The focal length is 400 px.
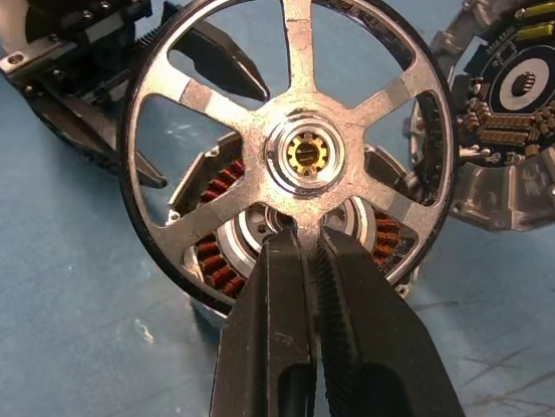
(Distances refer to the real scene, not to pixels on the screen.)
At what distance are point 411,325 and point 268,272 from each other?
0.027 metres

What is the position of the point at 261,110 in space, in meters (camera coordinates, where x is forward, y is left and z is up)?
(0.094, 0.004, 0.023)

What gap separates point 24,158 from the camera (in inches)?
8.00

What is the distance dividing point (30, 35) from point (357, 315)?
188mm

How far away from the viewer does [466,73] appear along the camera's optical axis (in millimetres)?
145

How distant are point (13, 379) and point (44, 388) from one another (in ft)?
0.043

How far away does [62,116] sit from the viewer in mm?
167

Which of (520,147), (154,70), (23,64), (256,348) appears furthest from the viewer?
(23,64)

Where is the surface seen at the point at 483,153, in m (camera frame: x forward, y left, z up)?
(0.143, -0.073, 0.020)

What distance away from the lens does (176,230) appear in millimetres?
94

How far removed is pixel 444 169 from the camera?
0.359 ft

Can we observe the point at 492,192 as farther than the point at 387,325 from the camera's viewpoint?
Yes

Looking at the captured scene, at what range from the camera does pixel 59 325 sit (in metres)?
0.155

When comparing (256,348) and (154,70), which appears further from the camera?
(154,70)

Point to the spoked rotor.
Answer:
(290,149)

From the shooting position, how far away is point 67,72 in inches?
7.13

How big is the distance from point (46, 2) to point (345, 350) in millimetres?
190

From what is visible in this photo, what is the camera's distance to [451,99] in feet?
0.343
